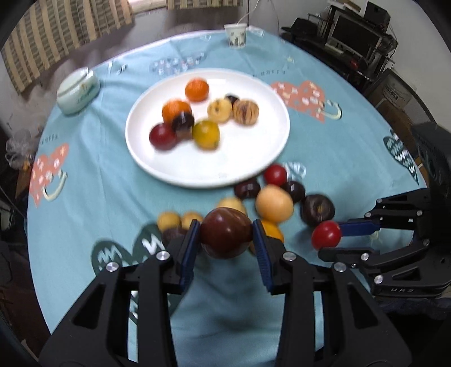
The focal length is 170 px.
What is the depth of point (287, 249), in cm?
18.5
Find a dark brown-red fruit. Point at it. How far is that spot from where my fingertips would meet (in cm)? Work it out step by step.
Where the fingertips would meet: pixel (225, 224), depth ≈ 13.1 cm
Dark brown-red fruit: pixel (225, 233), depth ≈ 10.9 cm
Ahead = object depth - fingertip depth = 10.9 - 13.1 = -2.2 cm
Right of the fingertips ≈ 0.0 cm
Down from the fingertips ≈ 0.0 cm
Straight-line distance = sqrt(ahead^2 + right^2 + down^2) = sqrt((-2.2)^2 + 0.0^2 + 0.0^2) = 2.2 cm
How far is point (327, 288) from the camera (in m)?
0.060
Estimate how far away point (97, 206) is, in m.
0.195
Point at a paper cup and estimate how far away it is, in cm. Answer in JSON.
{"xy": [237, 34], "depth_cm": 38.9}
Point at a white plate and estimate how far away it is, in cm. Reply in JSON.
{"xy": [254, 158], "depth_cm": 23.3}
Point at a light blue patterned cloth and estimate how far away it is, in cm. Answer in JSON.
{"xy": [352, 175], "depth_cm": 23.7}
